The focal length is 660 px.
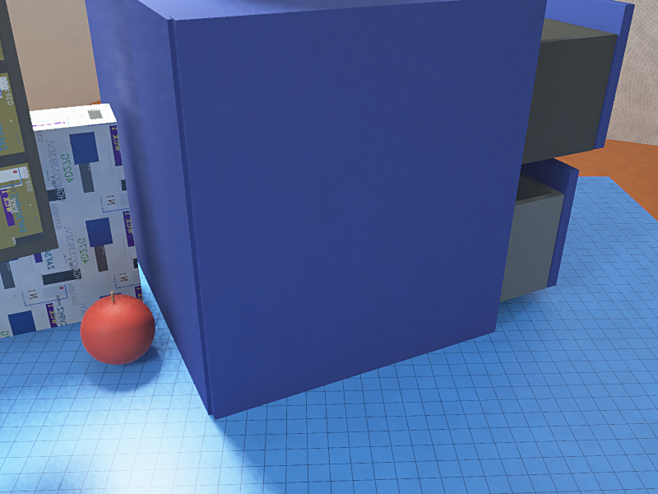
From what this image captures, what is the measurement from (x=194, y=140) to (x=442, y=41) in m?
0.20

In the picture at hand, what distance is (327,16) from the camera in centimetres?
44.8

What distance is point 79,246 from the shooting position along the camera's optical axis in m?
0.65

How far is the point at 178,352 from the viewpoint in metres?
0.64

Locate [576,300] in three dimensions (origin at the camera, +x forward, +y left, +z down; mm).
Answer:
(730, -275, 60)

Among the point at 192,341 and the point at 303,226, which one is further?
the point at 192,341

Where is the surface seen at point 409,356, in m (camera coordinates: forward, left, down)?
(0.636, -0.078, 0.105)

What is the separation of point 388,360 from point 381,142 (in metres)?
0.22

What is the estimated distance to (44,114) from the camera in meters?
0.63

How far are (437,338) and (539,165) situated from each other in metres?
0.22

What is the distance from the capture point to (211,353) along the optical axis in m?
0.53

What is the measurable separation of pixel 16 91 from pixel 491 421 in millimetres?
456

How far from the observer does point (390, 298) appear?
1.939 ft

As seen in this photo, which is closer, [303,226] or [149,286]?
[303,226]

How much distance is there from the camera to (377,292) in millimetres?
581

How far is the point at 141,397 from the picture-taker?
1.926ft

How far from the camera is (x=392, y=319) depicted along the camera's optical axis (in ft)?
1.98

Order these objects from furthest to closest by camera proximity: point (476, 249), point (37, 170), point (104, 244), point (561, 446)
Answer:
point (104, 244)
point (476, 249)
point (561, 446)
point (37, 170)

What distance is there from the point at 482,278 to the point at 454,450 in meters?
0.17

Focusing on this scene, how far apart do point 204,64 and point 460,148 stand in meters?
0.23

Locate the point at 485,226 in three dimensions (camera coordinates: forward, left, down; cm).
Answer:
(60.5, -14.4, -1.9)

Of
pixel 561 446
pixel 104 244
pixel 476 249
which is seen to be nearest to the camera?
pixel 561 446

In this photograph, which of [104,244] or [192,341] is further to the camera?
[104,244]
